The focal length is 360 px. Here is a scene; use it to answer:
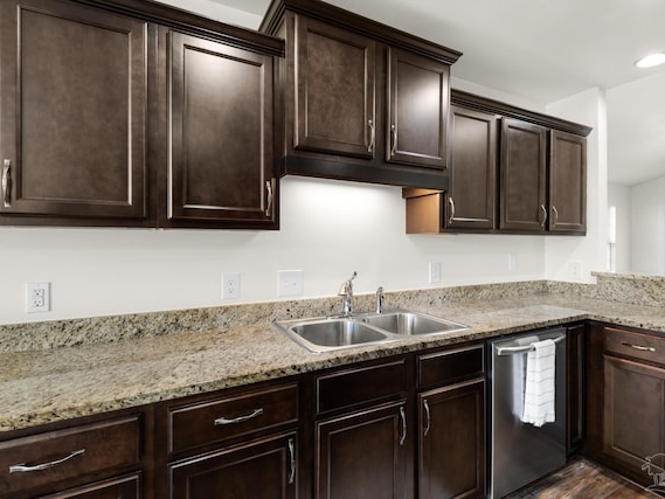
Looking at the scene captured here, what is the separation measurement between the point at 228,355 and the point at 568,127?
2807mm

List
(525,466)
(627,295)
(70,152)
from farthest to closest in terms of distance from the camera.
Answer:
(627,295) > (525,466) > (70,152)

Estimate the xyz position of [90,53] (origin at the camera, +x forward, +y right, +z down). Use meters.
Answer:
(1.30, -0.86, -0.70)

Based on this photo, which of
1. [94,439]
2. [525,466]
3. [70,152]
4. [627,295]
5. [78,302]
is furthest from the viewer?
[627,295]

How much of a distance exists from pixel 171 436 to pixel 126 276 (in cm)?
80

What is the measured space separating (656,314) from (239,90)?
262 centimetres

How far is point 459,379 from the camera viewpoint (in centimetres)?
168

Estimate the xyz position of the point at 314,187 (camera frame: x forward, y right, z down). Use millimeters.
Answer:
(2039, -97, -349)

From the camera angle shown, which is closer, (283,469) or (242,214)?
(283,469)

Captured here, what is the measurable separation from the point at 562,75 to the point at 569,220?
104 centimetres

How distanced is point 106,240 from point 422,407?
156 centimetres

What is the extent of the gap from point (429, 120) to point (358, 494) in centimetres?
178

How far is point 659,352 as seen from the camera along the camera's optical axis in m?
1.85

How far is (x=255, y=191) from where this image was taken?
157 cm

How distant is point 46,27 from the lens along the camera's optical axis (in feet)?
4.10

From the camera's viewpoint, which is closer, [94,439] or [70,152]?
[94,439]

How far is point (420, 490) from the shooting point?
1.58 meters

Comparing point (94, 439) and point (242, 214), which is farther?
point (242, 214)

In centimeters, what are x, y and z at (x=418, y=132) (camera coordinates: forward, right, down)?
(189, 46, -61)

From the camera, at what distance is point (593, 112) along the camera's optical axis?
9.02 feet

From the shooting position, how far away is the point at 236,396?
121cm

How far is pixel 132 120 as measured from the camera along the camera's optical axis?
136 centimetres

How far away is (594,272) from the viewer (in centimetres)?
270
